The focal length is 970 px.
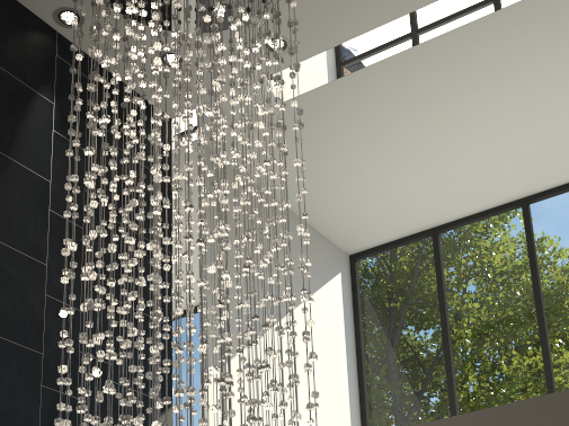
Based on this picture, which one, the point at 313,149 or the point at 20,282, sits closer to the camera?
the point at 20,282

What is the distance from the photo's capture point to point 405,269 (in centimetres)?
896

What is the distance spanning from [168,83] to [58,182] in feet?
4.36

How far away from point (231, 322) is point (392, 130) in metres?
1.93

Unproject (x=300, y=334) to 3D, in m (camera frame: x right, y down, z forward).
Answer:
(0.13, 1.00, 8.08)

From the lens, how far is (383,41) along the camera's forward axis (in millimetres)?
6798

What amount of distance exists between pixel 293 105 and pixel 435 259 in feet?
12.6

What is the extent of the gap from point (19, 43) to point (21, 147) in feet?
2.30

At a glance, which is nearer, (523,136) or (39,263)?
(39,263)

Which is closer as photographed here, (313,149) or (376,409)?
(313,149)

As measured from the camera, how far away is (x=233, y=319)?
7299 millimetres

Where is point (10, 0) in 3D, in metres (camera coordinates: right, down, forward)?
(-1.64, -1.24, 6.37)

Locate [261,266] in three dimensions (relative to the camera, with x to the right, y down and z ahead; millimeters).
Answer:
(-107, 260, 4719)

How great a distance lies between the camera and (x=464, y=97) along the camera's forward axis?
7.34 meters

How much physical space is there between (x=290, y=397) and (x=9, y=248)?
6.48ft

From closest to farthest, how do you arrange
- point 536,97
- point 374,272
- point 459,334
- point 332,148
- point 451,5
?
point 451,5 < point 536,97 < point 332,148 < point 459,334 < point 374,272

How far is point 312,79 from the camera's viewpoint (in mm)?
7123

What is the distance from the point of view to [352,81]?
715cm

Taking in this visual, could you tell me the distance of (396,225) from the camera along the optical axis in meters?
8.91

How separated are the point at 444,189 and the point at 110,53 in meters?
3.06

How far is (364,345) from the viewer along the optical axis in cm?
887

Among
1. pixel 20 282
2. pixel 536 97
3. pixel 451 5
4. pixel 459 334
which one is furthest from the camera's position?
pixel 459 334

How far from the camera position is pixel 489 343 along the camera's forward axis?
26.8 ft
